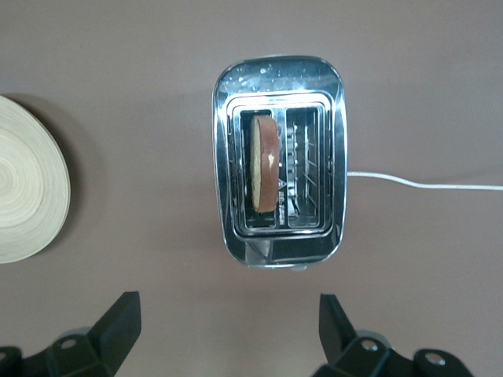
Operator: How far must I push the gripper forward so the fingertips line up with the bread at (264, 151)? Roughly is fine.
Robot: About 0.15 m
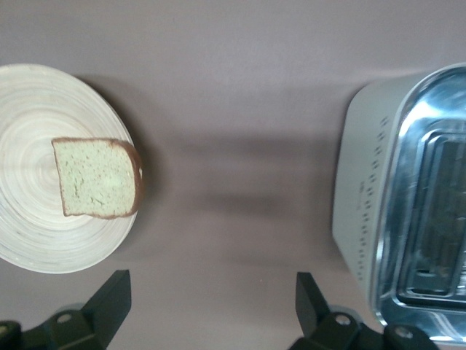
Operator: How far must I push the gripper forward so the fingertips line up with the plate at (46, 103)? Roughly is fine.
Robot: About 0.27 m
